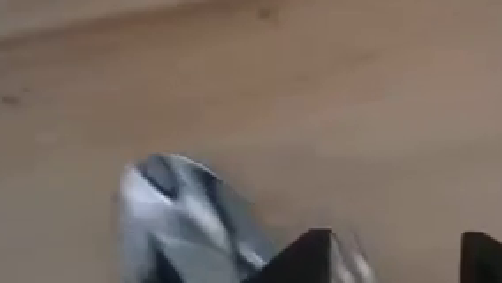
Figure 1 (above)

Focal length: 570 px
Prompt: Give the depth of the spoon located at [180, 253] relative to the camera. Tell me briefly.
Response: It's about 6.6 inches away.

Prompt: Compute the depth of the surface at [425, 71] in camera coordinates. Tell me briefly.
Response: Roughly 7.1 inches from the viewpoint.

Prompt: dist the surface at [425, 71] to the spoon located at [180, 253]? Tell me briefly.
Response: I get 3.7 inches.

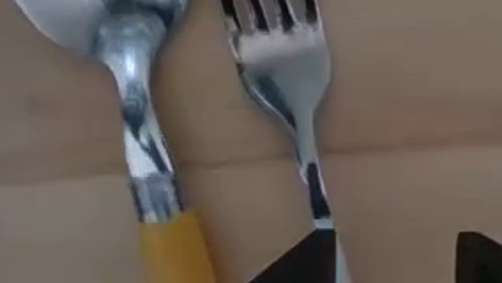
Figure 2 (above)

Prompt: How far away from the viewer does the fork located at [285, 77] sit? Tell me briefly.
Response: 5.2 inches or so.

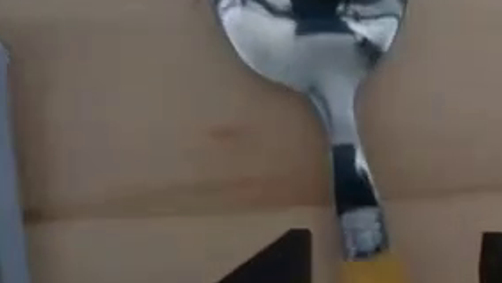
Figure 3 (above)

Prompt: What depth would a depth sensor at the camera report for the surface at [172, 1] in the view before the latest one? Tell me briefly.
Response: About 5.2 inches from the camera.

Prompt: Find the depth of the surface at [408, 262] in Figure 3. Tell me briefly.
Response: Close to 5.3 inches.

